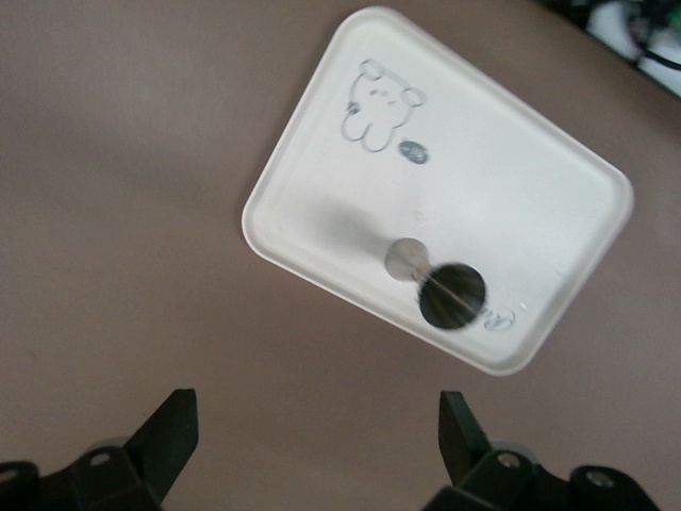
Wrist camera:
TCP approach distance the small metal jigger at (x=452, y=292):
0.10 meters
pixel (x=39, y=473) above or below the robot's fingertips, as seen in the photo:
below
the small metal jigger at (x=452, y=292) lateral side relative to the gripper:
right
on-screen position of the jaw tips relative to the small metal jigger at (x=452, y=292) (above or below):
below
